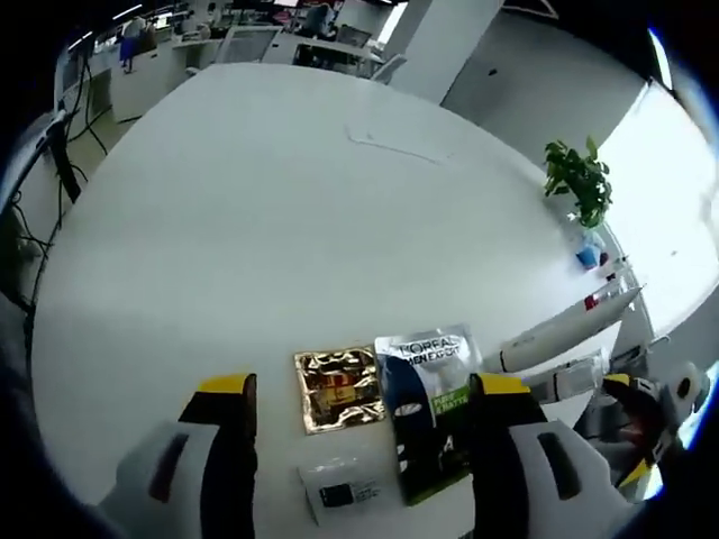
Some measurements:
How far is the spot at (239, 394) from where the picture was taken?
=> around 0.076 metres
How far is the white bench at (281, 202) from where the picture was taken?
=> around 0.244 metres
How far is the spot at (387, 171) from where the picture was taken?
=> around 0.347 metres
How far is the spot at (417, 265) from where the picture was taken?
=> around 0.262 metres
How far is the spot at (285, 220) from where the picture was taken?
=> around 0.232 metres
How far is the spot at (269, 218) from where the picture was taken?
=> around 0.227 metres
